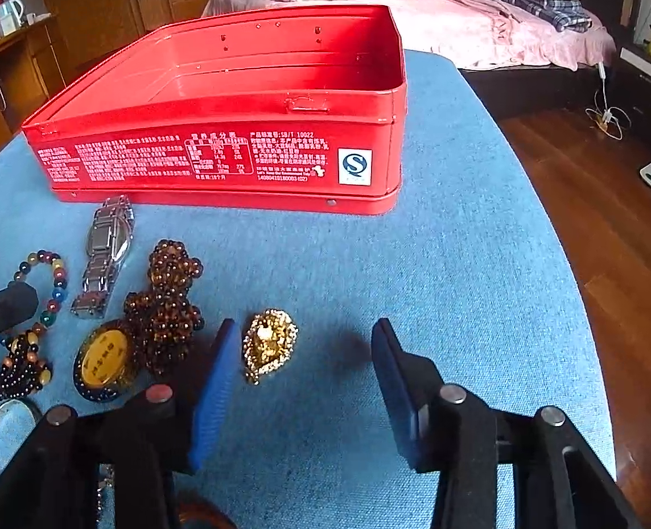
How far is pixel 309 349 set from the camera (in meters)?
0.132

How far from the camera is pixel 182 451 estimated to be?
64mm

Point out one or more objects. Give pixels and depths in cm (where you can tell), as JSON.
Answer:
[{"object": "metal bangle", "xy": [3, 428]}, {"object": "gold brooch", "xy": [270, 346], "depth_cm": 12.8}]

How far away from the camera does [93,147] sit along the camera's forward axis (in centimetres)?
16.1

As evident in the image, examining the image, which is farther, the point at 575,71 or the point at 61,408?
the point at 575,71

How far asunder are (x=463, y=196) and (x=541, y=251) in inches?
2.16

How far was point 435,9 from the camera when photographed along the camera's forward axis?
86.3 centimetres

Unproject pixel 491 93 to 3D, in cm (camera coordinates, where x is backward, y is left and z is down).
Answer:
(-108.1, -62.9, -62.3)

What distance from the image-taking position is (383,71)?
28.7cm

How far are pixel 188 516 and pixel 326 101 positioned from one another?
16.2 centimetres

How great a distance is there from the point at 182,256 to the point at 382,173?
0.100 metres

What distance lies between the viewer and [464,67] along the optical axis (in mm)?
958

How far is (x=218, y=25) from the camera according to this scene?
289 mm

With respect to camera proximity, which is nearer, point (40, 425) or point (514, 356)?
point (40, 425)

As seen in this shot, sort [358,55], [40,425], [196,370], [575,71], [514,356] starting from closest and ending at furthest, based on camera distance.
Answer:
[40,425]
[196,370]
[514,356]
[358,55]
[575,71]

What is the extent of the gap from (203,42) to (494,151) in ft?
1.016

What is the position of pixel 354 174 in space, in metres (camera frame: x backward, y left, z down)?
(-0.159, -0.014, -0.042)

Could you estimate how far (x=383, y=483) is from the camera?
99 millimetres
